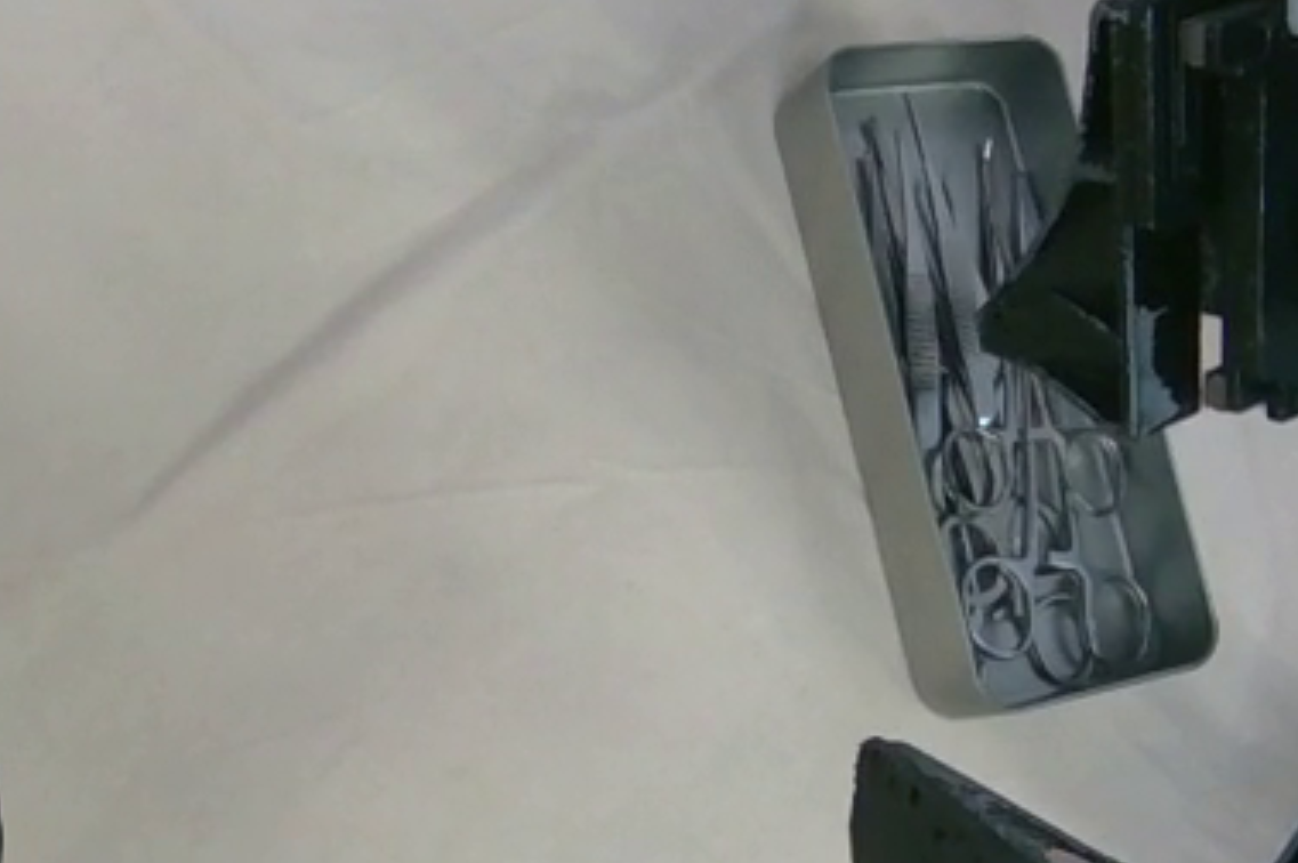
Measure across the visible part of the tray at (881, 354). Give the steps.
True size ≈ 20.4 cm
Opposite edges: (913, 45), (1073, 694)
Apparent size = √((1073 − 913)² + (694 − 45)²) = 668 px
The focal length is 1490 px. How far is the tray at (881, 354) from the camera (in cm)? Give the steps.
Depth = focal length × true size / apparent size = 1490 × 20.4 / 668 = 45.5 cm
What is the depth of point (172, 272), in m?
0.40
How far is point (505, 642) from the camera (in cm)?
40.4
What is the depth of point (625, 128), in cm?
44.0
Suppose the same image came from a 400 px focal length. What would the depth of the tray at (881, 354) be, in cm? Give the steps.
Depth = focal length × true size / apparent size = 400 × 20.4 / 668 = 12.2 cm
